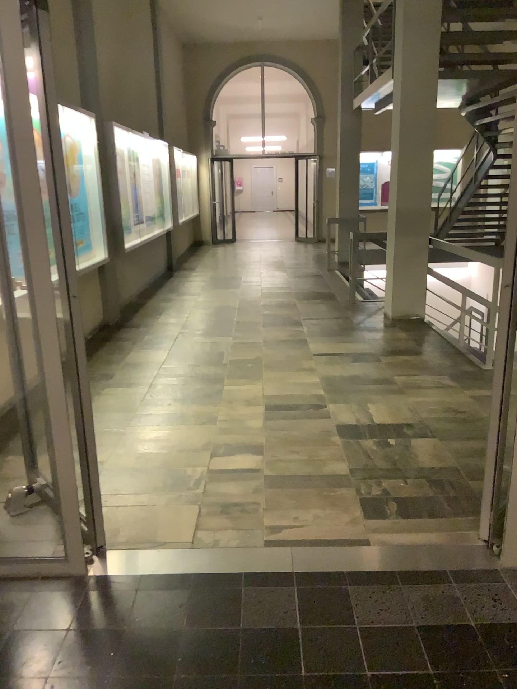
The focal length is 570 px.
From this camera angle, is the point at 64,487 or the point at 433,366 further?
the point at 433,366

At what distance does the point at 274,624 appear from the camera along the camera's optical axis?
198 centimetres

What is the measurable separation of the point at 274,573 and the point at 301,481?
2.43ft

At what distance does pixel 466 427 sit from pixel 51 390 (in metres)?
2.50

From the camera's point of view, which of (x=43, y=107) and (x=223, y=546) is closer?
(x=43, y=107)

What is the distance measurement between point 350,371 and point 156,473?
2.09m

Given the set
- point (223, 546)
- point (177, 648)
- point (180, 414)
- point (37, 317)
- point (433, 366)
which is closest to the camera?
point (177, 648)

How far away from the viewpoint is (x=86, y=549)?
2344 millimetres

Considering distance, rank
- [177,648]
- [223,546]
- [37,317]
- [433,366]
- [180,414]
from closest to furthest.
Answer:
[177,648] → [37,317] → [223,546] → [180,414] → [433,366]

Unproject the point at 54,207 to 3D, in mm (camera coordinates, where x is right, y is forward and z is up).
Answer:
(-722, 2033, 460)

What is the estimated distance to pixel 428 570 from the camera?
2.24m

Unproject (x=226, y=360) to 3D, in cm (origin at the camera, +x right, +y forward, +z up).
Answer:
(-27, 495, -21)

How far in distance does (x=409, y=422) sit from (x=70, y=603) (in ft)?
7.50

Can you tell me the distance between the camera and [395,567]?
2.26 m

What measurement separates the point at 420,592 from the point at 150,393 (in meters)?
2.59

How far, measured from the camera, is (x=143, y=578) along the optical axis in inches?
87.4

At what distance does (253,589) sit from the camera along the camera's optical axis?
2.15m

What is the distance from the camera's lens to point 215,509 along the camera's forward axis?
8.89 feet

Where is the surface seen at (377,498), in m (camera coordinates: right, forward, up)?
(0.58, 2.76, -0.78)

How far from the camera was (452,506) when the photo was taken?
104 inches

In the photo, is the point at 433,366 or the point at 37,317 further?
the point at 433,366

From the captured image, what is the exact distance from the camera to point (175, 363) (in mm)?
4910

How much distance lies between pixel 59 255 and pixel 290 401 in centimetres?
229
